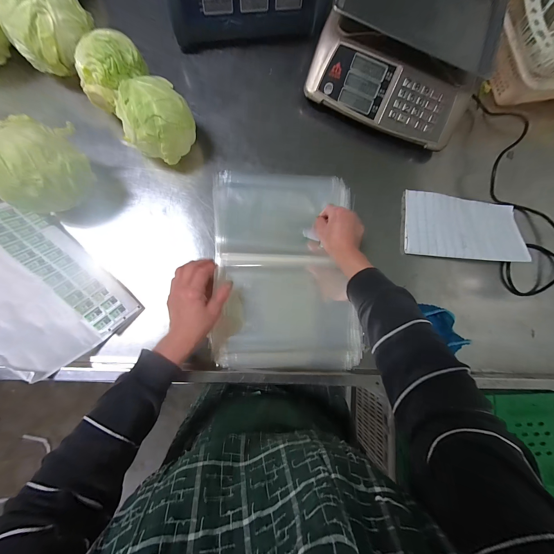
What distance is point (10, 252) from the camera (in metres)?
0.37

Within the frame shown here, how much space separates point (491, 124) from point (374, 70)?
0.33 meters

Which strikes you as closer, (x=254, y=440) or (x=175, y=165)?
(x=254, y=440)

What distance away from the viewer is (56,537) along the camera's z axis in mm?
209

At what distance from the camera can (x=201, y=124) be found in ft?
1.65

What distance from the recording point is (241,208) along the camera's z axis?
47.4 cm

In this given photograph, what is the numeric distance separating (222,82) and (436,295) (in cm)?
65.2

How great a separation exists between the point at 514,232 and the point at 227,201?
0.65 metres

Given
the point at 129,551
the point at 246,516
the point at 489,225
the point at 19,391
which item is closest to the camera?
the point at 129,551

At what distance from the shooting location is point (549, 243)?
1.917 feet

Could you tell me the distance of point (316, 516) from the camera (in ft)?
0.56

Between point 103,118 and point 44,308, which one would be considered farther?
point 103,118

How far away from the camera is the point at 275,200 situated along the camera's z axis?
0.49m

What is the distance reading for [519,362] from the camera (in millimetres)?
541

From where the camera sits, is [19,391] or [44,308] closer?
[44,308]

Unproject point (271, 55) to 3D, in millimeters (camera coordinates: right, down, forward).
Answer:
(-11, -486, 533)

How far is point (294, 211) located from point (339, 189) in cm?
11.0

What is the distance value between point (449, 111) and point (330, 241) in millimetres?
404

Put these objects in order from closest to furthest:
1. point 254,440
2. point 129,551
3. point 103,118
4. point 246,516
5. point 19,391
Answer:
point 129,551 < point 246,516 < point 254,440 < point 103,118 < point 19,391

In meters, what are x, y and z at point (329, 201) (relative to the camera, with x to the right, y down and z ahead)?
(0.111, -0.159, 0.510)

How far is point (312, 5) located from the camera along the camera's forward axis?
0.50 metres

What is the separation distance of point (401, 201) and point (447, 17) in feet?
1.62

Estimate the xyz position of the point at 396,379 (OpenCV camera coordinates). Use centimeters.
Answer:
(14.4, 12.3, 29.2)
